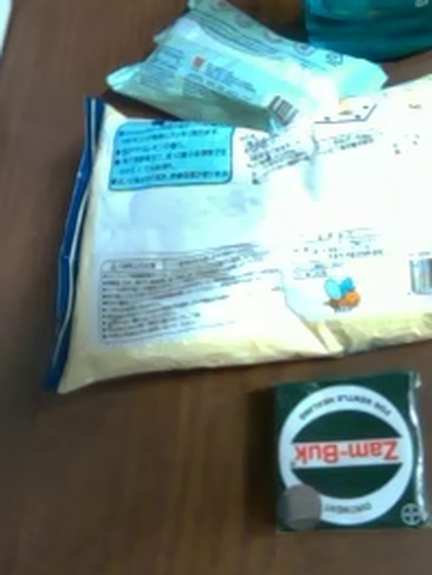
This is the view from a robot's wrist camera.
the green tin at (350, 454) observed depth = 30cm
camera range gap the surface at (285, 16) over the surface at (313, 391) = 8cm
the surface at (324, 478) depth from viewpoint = 30cm
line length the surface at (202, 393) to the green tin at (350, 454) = 8cm
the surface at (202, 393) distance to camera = 34cm
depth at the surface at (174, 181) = 29cm
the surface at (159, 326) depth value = 31cm
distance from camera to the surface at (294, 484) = 30cm
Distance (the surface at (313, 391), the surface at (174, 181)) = 11cm
